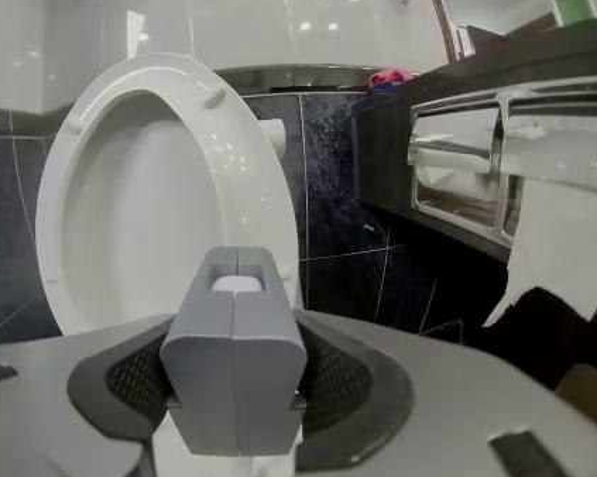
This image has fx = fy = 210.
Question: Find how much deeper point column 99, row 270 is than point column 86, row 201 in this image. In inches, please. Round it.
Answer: 1 inch

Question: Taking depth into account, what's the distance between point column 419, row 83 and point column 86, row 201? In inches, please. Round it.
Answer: 19 inches

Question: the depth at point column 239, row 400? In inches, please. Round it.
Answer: 3 inches

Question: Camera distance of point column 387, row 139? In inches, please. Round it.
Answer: 15 inches

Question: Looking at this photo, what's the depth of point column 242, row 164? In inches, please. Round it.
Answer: 8 inches

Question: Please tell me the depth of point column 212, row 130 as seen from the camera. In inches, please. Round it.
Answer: 7 inches

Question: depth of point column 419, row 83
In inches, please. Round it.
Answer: 10 inches

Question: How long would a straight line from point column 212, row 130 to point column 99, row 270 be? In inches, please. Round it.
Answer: 9 inches

